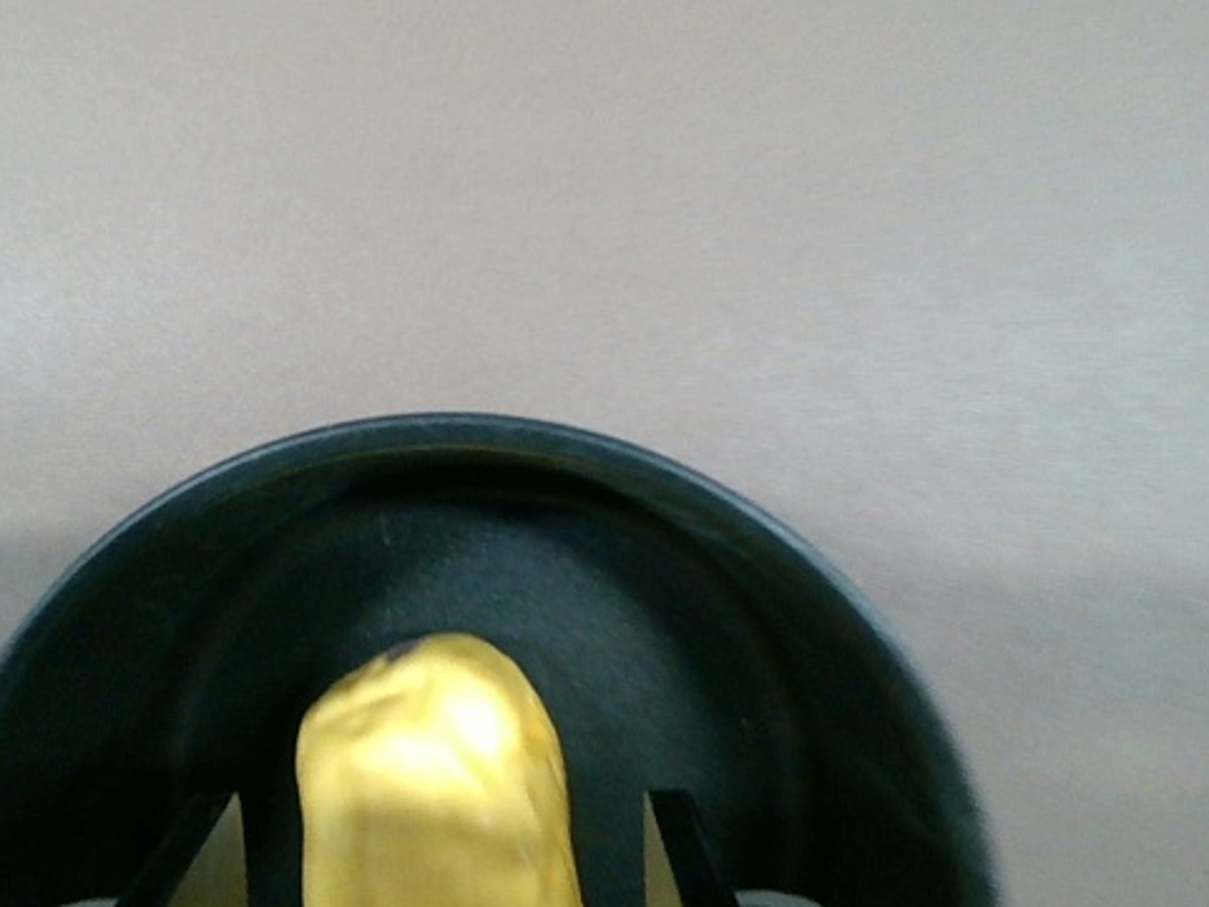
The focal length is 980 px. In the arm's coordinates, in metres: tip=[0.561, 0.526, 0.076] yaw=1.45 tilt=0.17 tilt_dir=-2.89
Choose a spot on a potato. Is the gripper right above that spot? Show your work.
Potato: pixel (443, 802)
Where the gripper would land: (456, 790)
Error right in the image ≈ -0.003 m
Error up in the image ≈ -0.002 m
Image right, in the arm's axes = (cos(yaw), sin(yaw)) = (cos(1.45), sin(1.45)) = (0.121, 0.993)
Image up, in the arm's axes = (-sin(yaw), cos(yaw)) = (-0.993, 0.121)
Move = error right × image right + error up × image up = -0.003 × (0.121, 0.993) + (-0.002) × (-0.993, 0.121) = (0.002, -0.003) m
New position = tip + move = (0.561, 0.526) + (0.002, -0.003) = (0.563, 0.523) m
Length of the move = √(0.002² + (-0.003)²) = 0.004 m
Lined up (within 0.02 m)? 0.004 < 0.02, so yes
